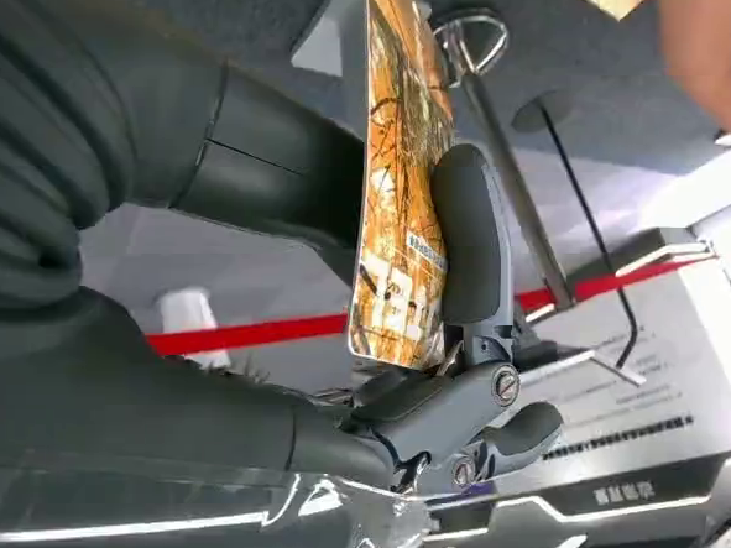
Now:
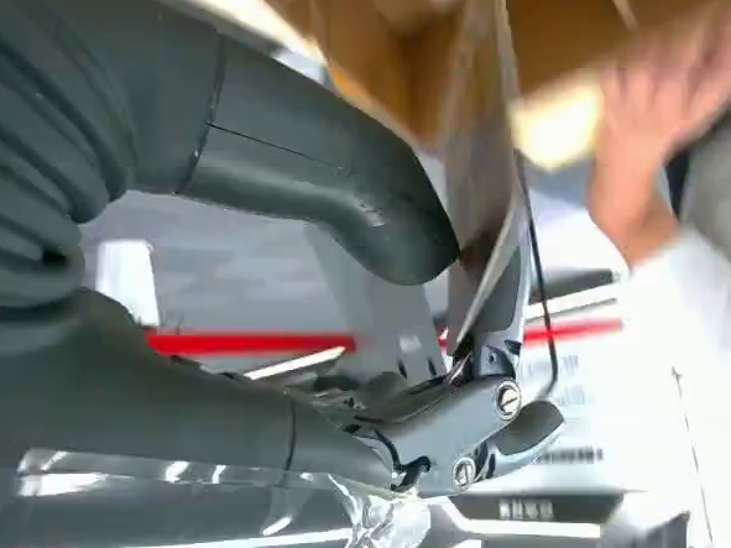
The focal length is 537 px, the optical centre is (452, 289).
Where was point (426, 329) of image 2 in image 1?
hidden
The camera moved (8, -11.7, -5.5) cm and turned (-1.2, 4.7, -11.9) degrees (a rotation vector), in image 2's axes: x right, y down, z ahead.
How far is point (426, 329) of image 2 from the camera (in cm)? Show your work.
Match in image 1: hidden, so can't triangulate
Depth by eye ≈ 136.3 cm
